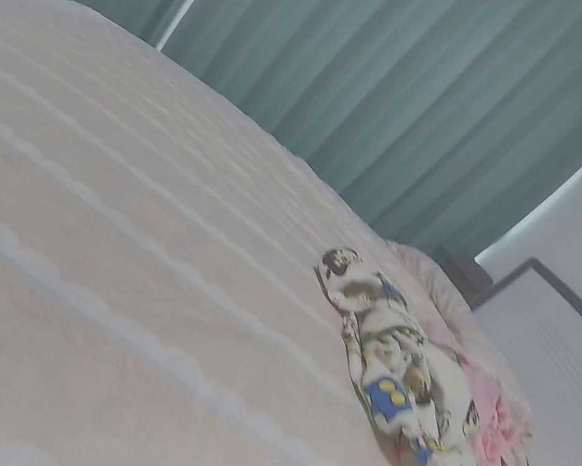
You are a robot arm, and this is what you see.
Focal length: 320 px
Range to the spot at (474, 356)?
Estimated at 690 mm.

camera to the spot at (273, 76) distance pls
Around 1394 mm.

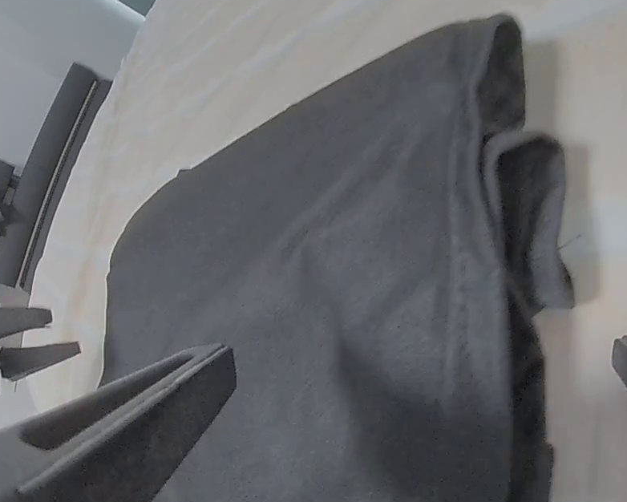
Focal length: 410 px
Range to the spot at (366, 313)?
Estimated at 119 mm.

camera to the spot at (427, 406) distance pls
Around 97 mm.

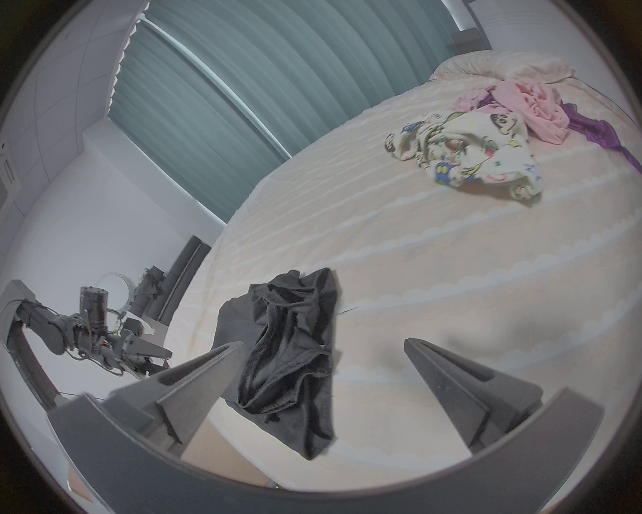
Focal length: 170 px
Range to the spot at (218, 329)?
Estimated at 331 mm.

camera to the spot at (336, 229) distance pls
Around 311 mm.

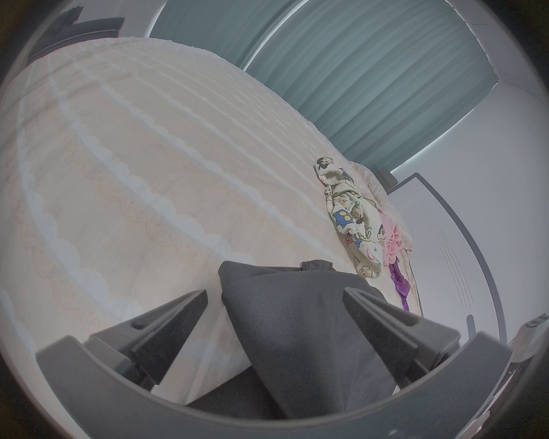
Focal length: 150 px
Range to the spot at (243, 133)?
Estimated at 243 mm.

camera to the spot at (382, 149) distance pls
Around 1224 mm.

